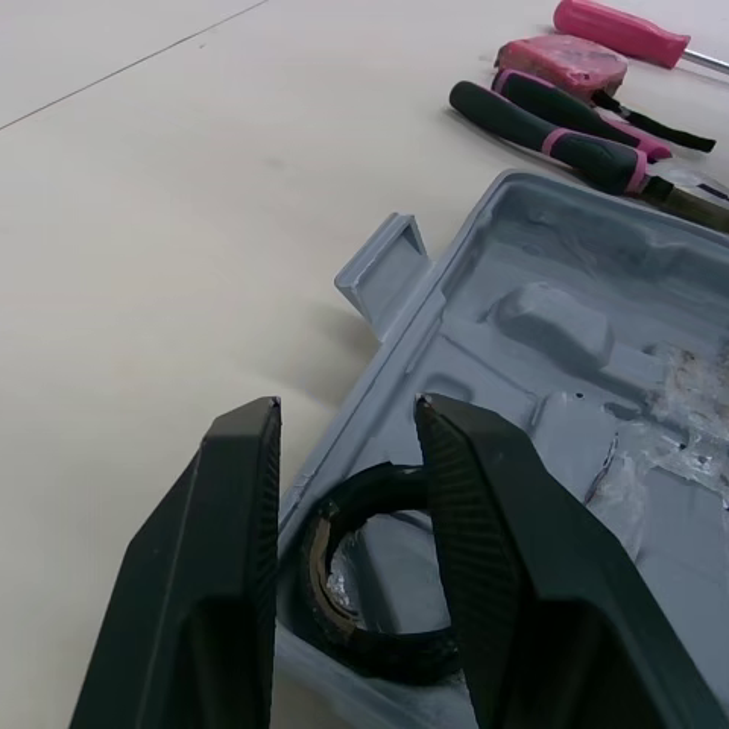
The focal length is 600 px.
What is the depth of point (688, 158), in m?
0.28
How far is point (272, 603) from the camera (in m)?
0.07
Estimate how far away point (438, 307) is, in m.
0.17
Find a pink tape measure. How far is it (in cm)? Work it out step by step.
Location: (559, 64)
Endpoints: (510, 42), (622, 84)
Apparent size = √((622 - 510)² + (84 - 42)²) = 120 px
Physical size ≈ 6.6 cm
Distance = focal length · physical size / apparent size = 600 · 6.6 / 120 = 33.0 cm
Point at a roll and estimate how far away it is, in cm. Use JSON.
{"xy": [374, 594], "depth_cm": 12.0}
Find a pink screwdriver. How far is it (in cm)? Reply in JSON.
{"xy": [624, 31], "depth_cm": 38.3}
